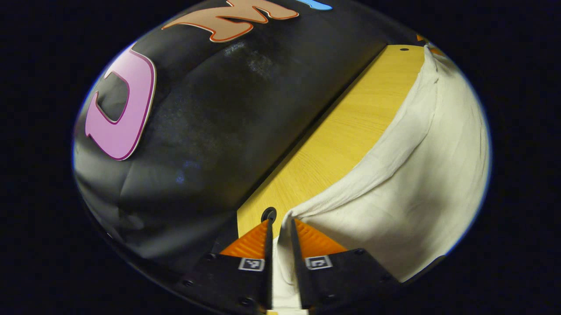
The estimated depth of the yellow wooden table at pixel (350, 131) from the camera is 254 millimetres.
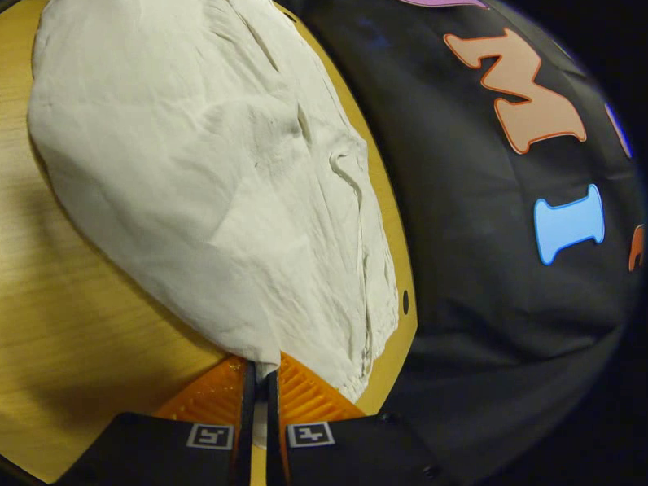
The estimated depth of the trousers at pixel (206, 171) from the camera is 120 millimetres.
